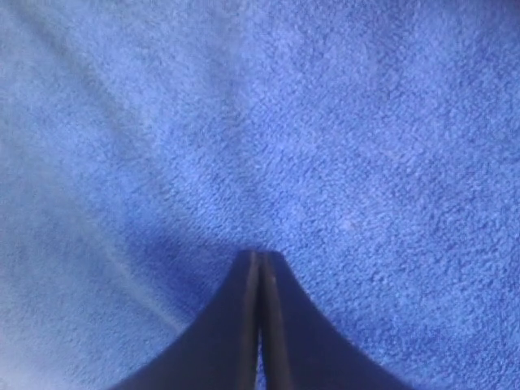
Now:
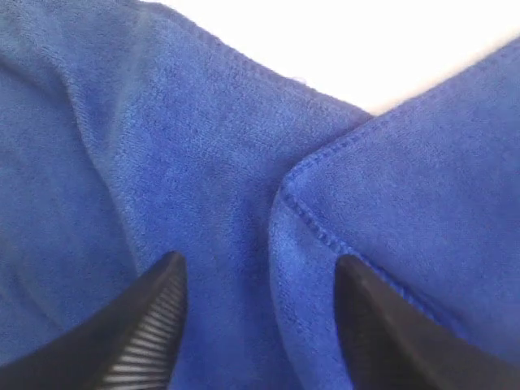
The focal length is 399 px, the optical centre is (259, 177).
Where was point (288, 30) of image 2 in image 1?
out of view
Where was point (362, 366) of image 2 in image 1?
on the gripper
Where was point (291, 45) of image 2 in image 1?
out of view
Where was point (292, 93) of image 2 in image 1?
out of view
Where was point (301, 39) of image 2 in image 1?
out of view
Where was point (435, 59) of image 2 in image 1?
out of view
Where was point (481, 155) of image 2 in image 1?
out of view
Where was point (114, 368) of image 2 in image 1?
on the gripper
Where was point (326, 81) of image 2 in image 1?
out of view
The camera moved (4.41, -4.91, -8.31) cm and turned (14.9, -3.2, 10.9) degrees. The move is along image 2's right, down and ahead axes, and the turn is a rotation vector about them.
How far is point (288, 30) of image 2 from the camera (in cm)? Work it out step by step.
In image 1: out of view, so can't triangulate
Estimated depth ≈ 19.1 cm
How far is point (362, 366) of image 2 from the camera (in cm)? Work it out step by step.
In image 1: it moves with the camera, so can't triangulate
Estimated depth ≈ 9.3 cm
